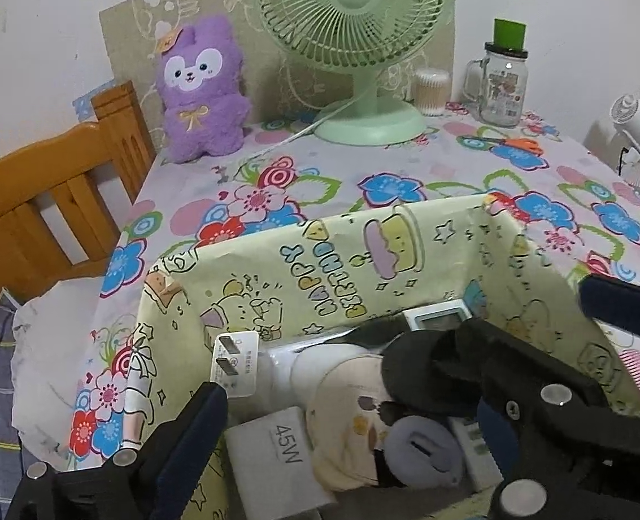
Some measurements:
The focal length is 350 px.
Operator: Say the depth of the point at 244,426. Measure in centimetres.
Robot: Maybe 16.3 cm.
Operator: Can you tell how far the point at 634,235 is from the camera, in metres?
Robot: Estimated at 0.279 m.
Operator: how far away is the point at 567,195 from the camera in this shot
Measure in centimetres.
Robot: Around 33.9 cm.
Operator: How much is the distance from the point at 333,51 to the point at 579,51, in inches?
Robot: Estimated: 24.9 in.
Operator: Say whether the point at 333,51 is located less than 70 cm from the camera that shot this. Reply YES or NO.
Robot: YES
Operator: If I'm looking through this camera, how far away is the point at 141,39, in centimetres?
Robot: 42.1 cm, roughly.
